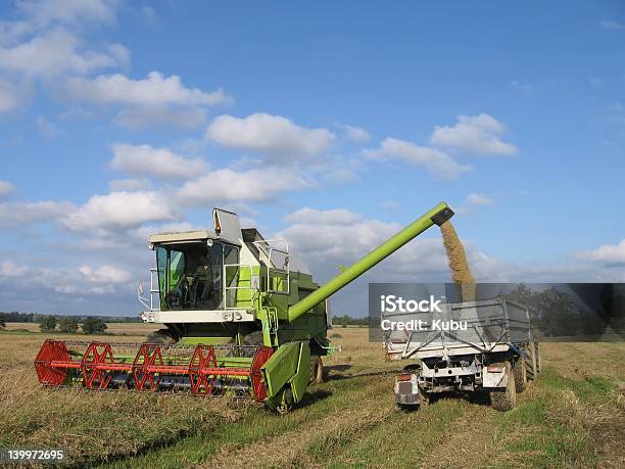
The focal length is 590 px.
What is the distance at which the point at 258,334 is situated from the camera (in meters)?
11.6

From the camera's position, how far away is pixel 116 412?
26.2ft

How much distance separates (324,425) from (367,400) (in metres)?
2.78

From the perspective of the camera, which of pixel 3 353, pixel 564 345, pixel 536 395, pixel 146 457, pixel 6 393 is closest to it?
pixel 146 457

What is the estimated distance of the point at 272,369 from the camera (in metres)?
8.83

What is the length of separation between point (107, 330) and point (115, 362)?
1899 inches

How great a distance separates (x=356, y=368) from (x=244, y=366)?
29.2 feet

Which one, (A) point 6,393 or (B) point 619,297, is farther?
(B) point 619,297

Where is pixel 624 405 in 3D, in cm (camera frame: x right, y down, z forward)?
(511, 280, 974)

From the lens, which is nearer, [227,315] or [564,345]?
[227,315]

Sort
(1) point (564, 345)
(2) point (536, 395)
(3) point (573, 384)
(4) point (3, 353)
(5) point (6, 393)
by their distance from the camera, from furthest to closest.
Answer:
(1) point (564, 345)
(4) point (3, 353)
(3) point (573, 384)
(2) point (536, 395)
(5) point (6, 393)

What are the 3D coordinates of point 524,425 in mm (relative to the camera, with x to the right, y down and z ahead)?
(2936, 2646, 8234)

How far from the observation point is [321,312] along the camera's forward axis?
1582 cm

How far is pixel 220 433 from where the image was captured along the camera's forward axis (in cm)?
771

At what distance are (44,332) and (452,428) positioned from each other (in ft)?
153

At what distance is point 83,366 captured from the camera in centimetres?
1009

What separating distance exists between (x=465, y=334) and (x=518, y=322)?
3.03 m

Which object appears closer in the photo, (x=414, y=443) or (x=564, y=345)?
(x=414, y=443)

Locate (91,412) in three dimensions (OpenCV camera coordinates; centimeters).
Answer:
(-296, 238, 795)

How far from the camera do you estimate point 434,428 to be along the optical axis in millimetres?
8328

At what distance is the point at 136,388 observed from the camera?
9555 millimetres

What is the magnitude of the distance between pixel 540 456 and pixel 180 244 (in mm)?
8222

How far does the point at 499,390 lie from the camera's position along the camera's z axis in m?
9.75
